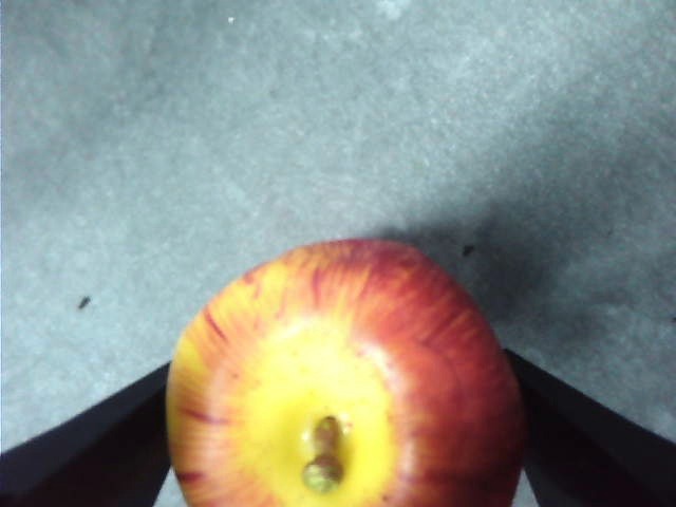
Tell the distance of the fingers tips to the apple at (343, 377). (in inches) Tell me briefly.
1.8 inches in a straight line.
